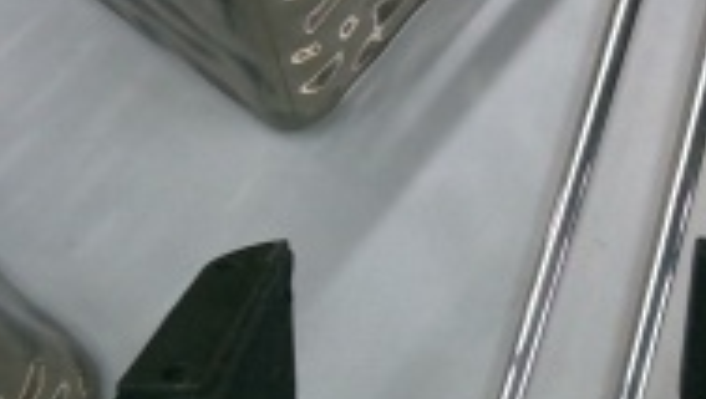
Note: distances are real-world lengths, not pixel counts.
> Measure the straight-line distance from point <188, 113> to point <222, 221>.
0.026 meters
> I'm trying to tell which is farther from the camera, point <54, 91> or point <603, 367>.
Point <54, 91>
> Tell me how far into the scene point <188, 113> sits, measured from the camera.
0.180 meters
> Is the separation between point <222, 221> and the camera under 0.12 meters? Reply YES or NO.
NO
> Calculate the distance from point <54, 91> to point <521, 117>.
0.101 meters
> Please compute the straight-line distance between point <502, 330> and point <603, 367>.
0.022 meters
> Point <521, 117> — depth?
0.175 meters
